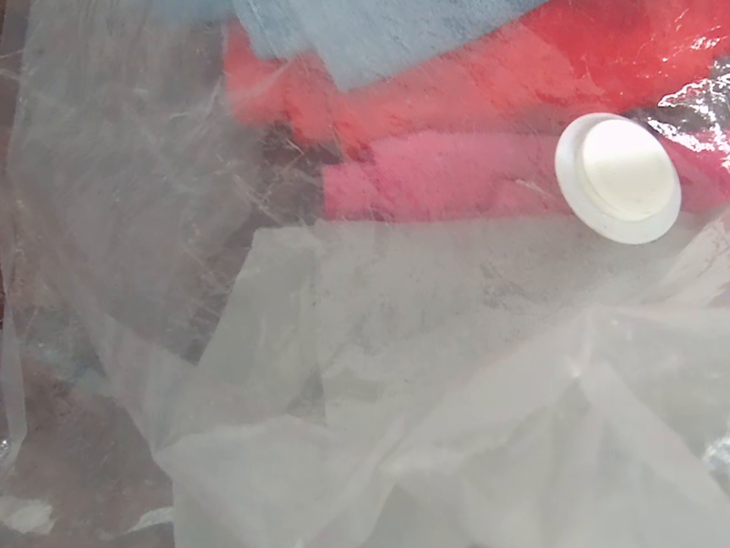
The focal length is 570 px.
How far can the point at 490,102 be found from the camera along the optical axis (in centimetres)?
26.1

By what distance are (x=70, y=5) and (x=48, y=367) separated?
18.4 cm

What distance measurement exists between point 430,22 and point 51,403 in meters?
0.219

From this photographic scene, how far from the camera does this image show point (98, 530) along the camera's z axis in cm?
24.6

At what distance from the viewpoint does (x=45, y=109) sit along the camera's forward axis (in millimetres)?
310

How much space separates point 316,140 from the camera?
27.1cm

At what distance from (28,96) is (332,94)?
15.9 cm

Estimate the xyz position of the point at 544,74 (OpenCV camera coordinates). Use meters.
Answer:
(0.086, -0.088, 0.258)

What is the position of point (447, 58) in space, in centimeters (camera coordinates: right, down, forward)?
(3.9, -9.2, 25.6)

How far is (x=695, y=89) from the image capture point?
263 millimetres

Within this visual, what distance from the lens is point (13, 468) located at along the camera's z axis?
25.5cm

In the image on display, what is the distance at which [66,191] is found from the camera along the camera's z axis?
29.4 centimetres

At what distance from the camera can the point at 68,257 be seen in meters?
0.283

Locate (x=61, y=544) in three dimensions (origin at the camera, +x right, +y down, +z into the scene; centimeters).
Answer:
(-11.5, 9.8, 24.5)

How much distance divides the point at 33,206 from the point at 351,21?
17.0cm

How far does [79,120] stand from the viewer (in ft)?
1.007
